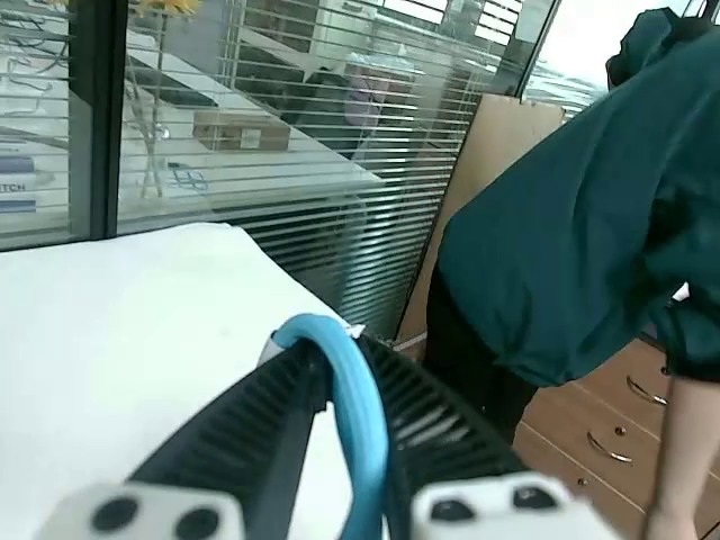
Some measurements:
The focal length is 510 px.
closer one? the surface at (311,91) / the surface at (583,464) The surface at (311,91)
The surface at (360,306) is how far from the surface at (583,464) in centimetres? 70.9 cm
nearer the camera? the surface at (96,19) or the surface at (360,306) The surface at (96,19)
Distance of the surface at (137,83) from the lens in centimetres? 63.9 cm
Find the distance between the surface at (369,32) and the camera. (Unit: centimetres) 85.6 cm
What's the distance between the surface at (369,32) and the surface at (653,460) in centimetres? 114.3 cm
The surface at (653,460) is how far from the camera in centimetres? 120.8 cm
